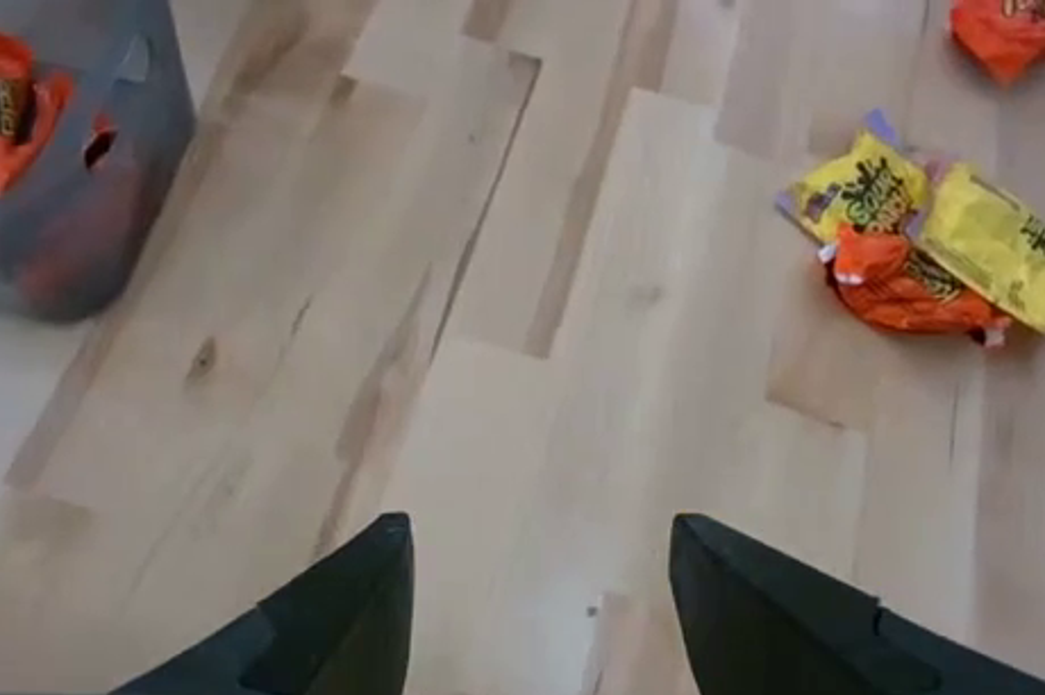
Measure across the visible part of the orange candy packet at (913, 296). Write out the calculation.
Actual size ≈ 3.2 cm
Endpoints: (890, 327), (937, 266)
Size in pixels = √((937 − 890)² + (327 − 266)²) = 77 px
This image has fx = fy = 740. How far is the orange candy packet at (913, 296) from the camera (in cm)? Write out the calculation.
Depth = focal length × actual size ÷ size in pixels = 740 × 3.2 ÷ 77 = 30.8 cm
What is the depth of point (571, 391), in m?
0.29
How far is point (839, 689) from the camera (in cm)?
6.5
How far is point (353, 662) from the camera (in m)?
0.07
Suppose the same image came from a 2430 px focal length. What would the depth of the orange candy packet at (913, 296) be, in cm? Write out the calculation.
Depth = focal length × actual size ÷ size in pixels = 2430 × 3.2 ÷ 77 = 101.0 cm
